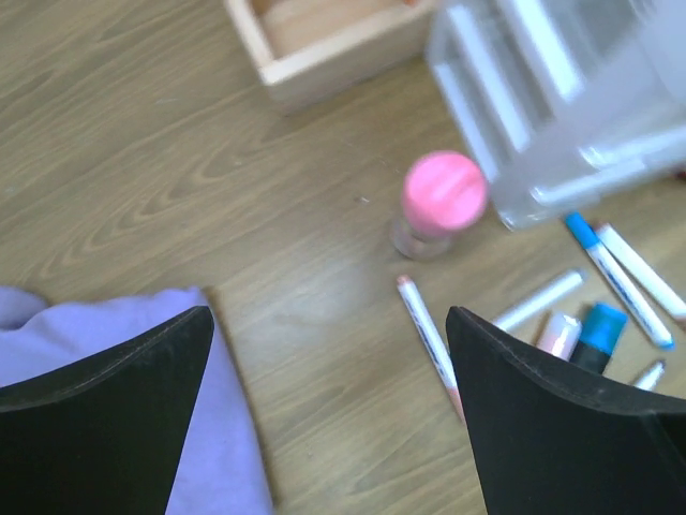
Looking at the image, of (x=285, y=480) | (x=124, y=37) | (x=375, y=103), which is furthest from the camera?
(x=124, y=37)

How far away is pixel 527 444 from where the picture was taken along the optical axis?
84 mm

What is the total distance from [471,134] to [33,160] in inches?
15.13

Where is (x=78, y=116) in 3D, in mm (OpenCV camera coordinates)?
(-242, -132, 376)

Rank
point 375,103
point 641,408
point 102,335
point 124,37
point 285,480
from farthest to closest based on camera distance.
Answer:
1. point 124,37
2. point 375,103
3. point 285,480
4. point 102,335
5. point 641,408

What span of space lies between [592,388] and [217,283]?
313 millimetres

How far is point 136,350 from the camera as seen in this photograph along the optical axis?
101 mm

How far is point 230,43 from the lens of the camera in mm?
375

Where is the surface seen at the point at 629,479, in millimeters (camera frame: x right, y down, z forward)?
(39, 30, 57)

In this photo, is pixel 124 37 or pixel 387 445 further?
pixel 124 37

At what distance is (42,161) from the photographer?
0.373 metres

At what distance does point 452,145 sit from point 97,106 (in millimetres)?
319

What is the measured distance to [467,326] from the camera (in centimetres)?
12.7

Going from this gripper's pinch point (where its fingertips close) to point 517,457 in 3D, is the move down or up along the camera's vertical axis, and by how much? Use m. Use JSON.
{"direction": "down", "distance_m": 0.023}

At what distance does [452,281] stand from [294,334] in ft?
0.441

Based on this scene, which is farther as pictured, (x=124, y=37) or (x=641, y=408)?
(x=124, y=37)

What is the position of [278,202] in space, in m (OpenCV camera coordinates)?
(-0.057, -0.051, 0.354)

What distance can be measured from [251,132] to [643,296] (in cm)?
34.6

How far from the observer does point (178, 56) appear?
0.377 m

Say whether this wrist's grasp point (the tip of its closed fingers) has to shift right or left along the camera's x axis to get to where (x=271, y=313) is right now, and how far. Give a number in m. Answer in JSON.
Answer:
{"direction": "left", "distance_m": 0.054}

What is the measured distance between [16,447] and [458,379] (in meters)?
0.114

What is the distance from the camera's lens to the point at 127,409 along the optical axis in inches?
3.66

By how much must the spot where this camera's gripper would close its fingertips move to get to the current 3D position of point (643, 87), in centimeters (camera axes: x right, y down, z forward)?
(11.8, -8.4, 0.6)

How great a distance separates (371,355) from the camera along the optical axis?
1.096 feet

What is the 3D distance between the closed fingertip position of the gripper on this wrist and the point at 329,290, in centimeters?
19.3

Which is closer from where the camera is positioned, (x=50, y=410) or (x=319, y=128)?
(x=50, y=410)

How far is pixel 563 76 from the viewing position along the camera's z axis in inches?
7.98
